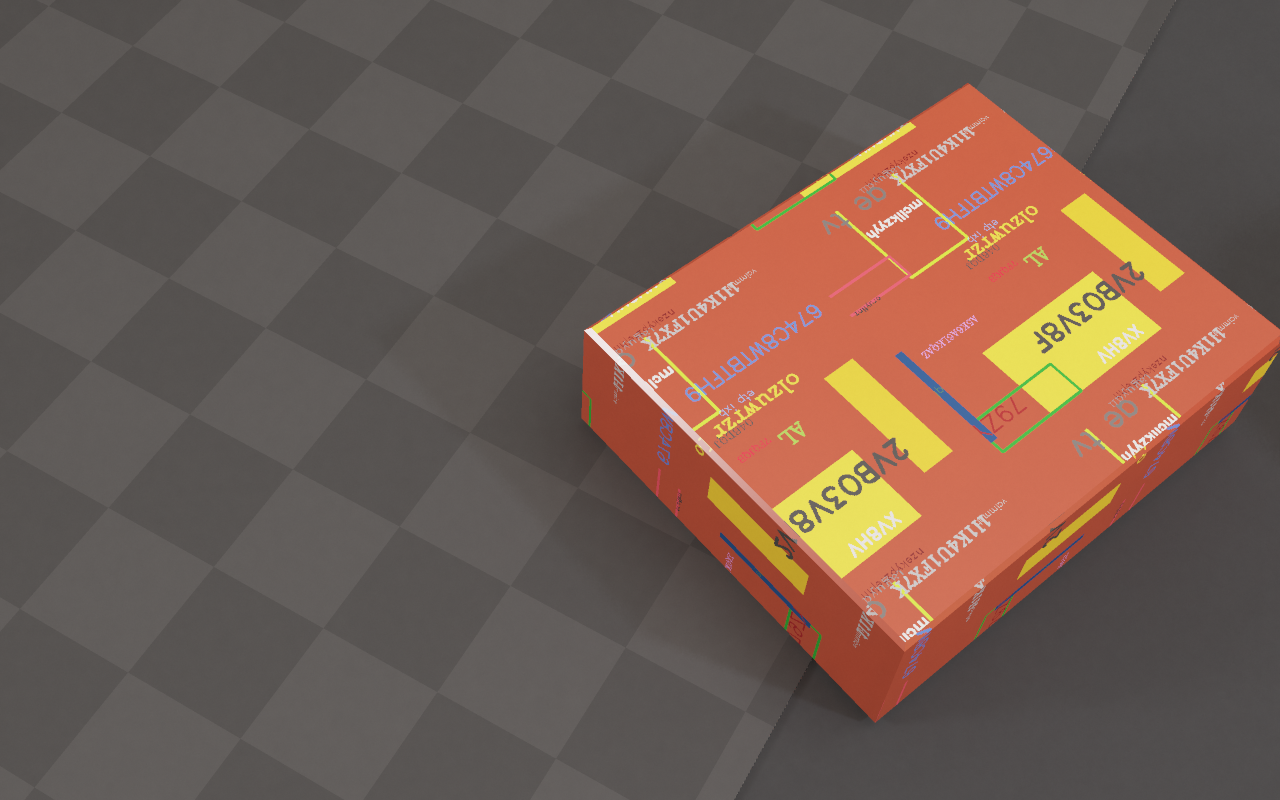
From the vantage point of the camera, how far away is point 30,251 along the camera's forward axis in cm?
29.9

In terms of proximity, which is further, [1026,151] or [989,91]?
[989,91]

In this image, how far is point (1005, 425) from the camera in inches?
10.03

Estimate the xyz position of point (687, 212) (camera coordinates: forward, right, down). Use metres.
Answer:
(0.311, 0.009, -0.035)

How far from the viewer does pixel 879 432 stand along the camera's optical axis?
25.3 cm

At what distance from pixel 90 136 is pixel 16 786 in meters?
0.130

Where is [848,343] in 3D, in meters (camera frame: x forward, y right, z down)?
(0.262, 0.033, -0.009)

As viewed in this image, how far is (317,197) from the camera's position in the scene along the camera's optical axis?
1.015 ft

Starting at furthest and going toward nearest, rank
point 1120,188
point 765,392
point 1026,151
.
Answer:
1. point 1120,188
2. point 1026,151
3. point 765,392

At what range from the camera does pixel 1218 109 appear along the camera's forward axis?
0.334 m

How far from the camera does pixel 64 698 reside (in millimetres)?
252

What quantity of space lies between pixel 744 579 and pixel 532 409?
49 millimetres

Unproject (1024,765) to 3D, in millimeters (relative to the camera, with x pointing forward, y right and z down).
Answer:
(254, 59, 56)

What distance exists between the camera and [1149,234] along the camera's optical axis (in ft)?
0.912

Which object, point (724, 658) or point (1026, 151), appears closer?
point (724, 658)

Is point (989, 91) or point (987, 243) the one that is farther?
point (989, 91)

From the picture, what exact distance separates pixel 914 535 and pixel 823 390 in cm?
2.8

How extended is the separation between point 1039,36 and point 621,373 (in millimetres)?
139

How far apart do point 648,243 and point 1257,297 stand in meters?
0.114

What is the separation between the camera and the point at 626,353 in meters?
0.259

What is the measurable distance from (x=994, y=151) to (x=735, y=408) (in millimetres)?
72

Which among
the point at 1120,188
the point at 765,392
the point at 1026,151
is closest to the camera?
the point at 765,392

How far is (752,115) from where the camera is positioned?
32.6 centimetres
